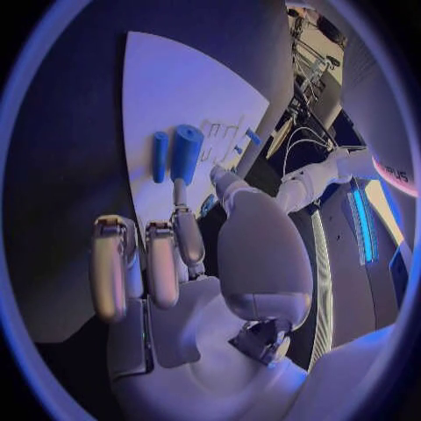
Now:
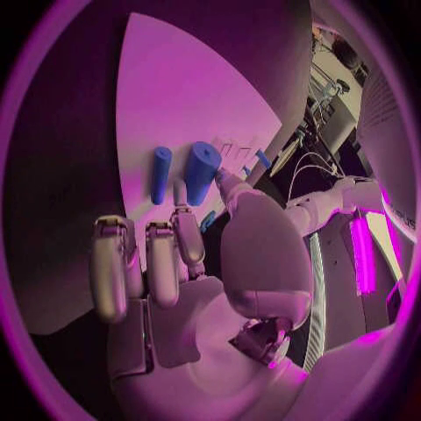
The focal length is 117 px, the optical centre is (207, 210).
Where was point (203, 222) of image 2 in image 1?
[202, 206]
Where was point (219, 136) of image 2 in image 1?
[208, 118]
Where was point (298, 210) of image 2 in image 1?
[293, 183]
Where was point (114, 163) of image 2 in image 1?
[121, 149]
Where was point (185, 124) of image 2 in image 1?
[177, 112]
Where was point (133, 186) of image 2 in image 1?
[138, 168]
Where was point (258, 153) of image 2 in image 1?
[248, 133]
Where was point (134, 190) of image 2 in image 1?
[138, 172]
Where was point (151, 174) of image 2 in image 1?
[152, 157]
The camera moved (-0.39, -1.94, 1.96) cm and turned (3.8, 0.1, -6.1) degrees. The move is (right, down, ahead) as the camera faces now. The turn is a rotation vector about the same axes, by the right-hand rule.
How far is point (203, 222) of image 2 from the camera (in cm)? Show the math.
Match in image 1: (202, 206)
Lens distortion: small
Without the rotation = (202, 206) rotated by (-3.8, -0.1, 6.1) degrees = (202, 213)
Disparity in y = 213 - 222 = -9 px, too small to triangulate
Estimated depth ≈ 37.5 cm
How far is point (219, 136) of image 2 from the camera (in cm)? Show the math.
Match in image 1: (208, 118)
Lens distortion: too large to triangulate
Estimated depth ≈ 13.9 cm
